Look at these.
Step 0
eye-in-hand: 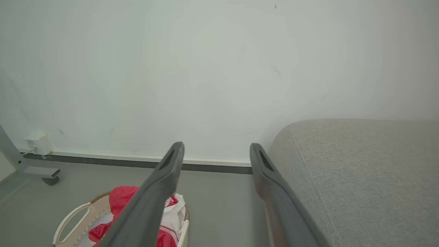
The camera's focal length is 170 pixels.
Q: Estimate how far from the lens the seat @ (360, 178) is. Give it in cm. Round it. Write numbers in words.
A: twenty-five centimetres
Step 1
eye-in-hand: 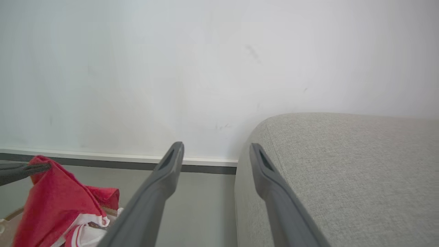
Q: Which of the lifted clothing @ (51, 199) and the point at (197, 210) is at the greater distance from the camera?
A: the point at (197, 210)
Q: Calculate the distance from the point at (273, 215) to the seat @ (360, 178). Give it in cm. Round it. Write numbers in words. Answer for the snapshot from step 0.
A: twenty-six centimetres
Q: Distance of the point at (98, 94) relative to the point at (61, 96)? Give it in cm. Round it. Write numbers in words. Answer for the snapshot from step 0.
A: eighteen centimetres
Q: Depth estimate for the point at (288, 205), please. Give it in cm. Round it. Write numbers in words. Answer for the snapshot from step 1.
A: seven centimetres
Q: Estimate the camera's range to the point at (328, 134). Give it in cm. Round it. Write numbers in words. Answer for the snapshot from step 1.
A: twenty-six centimetres
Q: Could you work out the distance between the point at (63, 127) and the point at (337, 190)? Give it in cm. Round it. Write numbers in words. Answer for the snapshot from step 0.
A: one hundred one centimetres
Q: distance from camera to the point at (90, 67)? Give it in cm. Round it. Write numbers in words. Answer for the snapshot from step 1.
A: forty-four centimetres
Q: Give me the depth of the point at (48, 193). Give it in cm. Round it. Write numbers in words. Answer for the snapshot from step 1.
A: twenty-six centimetres
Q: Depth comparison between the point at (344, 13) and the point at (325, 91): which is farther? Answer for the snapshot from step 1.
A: the point at (325, 91)
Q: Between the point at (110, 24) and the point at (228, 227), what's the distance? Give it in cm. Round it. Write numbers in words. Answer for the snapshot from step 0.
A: seventy-three centimetres
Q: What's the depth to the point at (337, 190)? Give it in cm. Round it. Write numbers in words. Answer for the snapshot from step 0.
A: twenty-five centimetres
